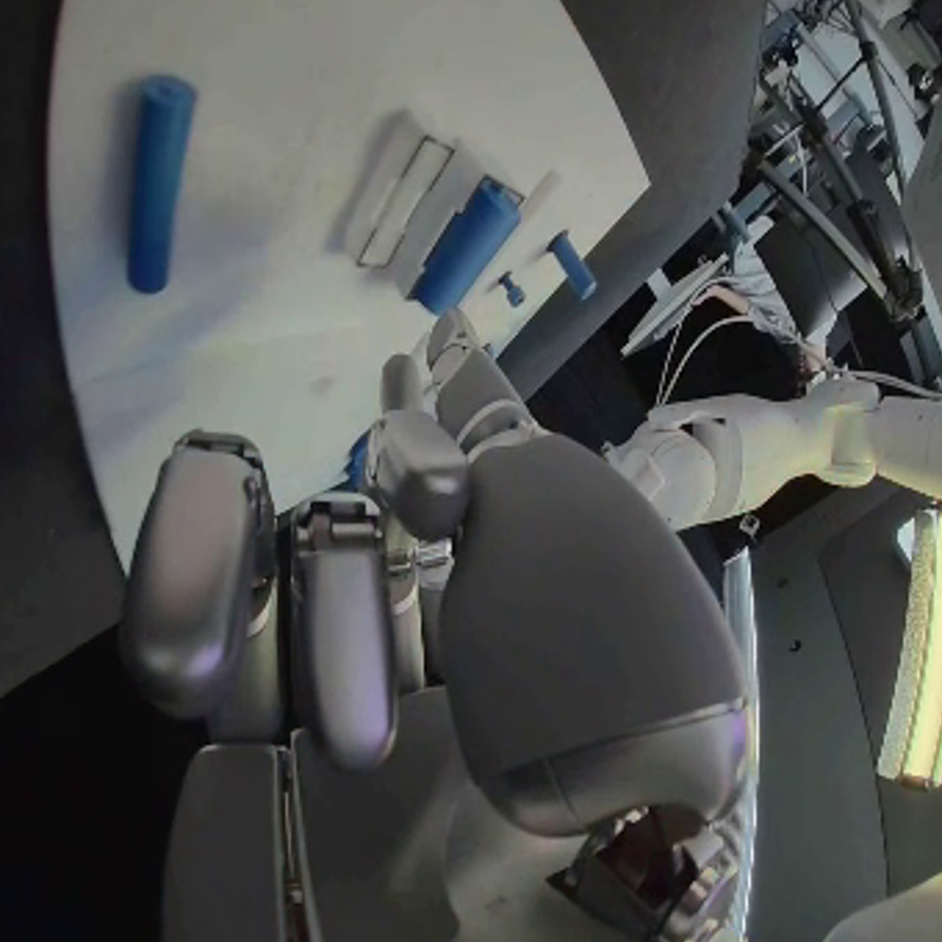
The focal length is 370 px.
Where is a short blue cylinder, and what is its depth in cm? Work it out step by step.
Pixel: (477, 231)
Edges: (424, 303), (507, 193)
Apparent size = sqrt((507 - 424)^2 + (303 - 193)^2) = 138 px
Actual size ≈ 5.9 cm
Depth = focal length * actual size / apparent size = 370 * 5.9 / 138 = 15.8 cm
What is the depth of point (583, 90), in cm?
14.9
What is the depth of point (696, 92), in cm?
20.2
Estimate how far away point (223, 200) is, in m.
0.09
